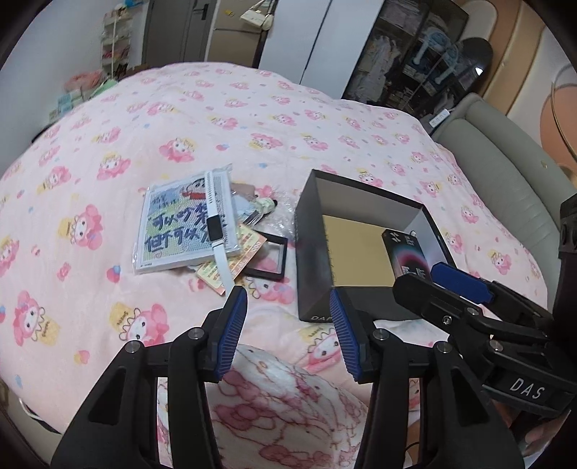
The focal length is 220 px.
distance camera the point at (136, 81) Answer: 627 millimetres
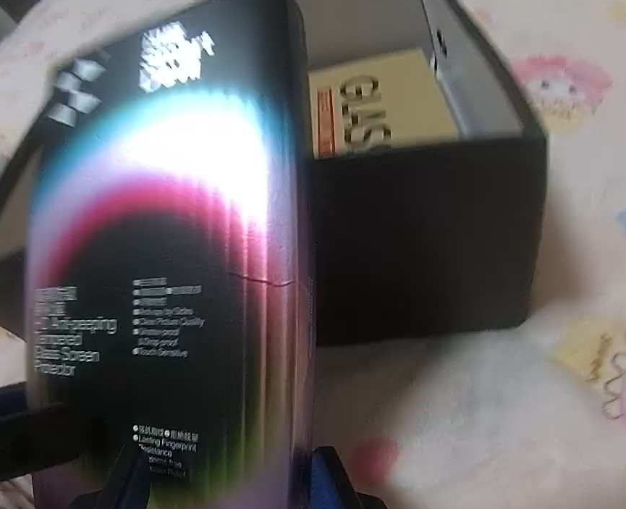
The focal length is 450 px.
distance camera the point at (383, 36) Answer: 313 millimetres
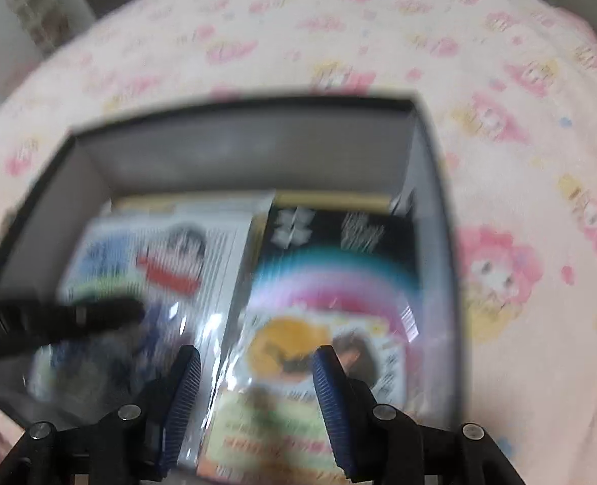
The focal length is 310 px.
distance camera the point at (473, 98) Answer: 286 millimetres
